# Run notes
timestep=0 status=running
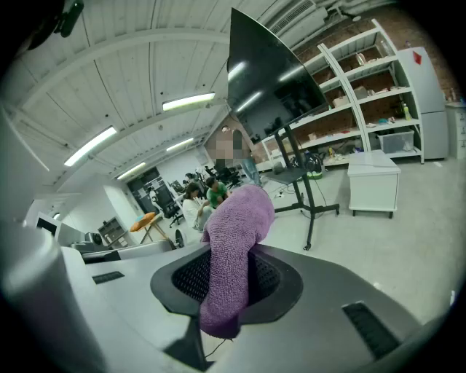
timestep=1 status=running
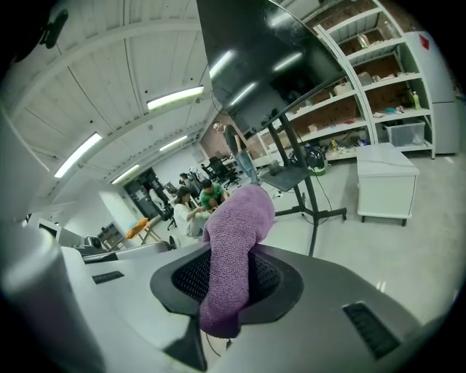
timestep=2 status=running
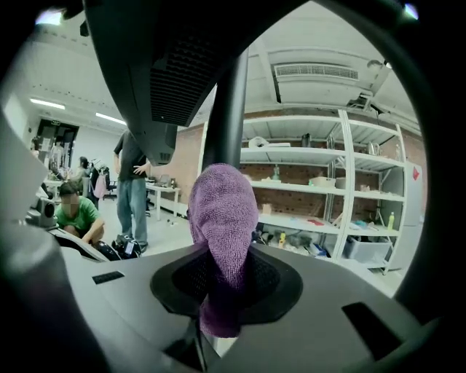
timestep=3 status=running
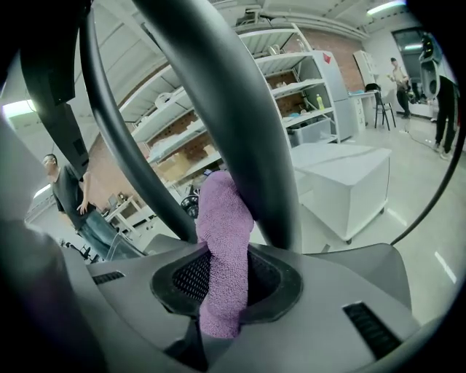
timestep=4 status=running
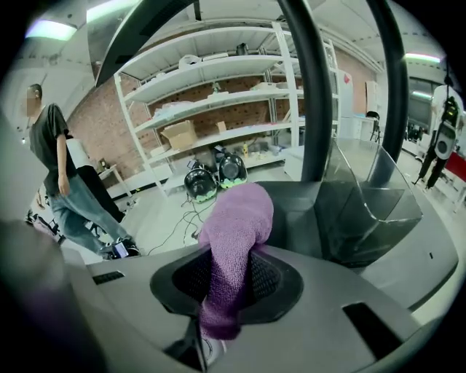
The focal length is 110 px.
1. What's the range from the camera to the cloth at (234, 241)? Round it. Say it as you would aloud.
eight centimetres
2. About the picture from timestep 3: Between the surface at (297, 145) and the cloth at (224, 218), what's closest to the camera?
the cloth at (224, 218)
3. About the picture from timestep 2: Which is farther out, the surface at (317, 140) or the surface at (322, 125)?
the surface at (317, 140)
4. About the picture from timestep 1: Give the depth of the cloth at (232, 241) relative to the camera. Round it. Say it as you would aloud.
eight centimetres
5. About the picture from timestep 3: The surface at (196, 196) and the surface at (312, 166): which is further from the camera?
the surface at (196, 196)
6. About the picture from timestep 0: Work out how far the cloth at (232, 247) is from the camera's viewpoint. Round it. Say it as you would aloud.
eight centimetres
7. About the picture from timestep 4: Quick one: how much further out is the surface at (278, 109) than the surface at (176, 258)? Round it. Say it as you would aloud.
one hundred fifty-four centimetres
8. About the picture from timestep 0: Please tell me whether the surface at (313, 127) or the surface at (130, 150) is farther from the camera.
the surface at (130, 150)
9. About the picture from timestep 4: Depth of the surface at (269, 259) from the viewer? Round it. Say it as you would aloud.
seven centimetres
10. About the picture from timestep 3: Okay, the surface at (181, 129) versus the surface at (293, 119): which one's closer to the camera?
the surface at (293, 119)
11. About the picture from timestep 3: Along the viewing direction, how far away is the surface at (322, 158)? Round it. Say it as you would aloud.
sixty-three centimetres
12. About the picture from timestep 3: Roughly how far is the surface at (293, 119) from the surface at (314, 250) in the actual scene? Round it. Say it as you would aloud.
one hundred forty-one centimetres
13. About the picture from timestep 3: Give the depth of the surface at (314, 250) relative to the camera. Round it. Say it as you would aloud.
fifty-three centimetres
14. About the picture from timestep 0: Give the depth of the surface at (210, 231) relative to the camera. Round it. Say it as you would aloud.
nine centimetres
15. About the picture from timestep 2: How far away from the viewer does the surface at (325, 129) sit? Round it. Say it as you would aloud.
one hundred fifteen centimetres
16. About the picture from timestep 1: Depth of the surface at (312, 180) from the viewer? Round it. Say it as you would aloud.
one hundred fifty-three centimetres
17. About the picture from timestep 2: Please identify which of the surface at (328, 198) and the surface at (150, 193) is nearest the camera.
the surface at (328, 198)
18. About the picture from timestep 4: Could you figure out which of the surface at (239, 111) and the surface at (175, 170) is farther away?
the surface at (175, 170)
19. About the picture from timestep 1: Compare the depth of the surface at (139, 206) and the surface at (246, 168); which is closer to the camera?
the surface at (246, 168)
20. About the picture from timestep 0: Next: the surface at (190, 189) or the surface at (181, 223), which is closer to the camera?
the surface at (190, 189)
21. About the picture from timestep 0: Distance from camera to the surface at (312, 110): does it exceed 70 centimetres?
no
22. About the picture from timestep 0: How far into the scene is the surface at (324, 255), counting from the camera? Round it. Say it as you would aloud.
sixty-three centimetres
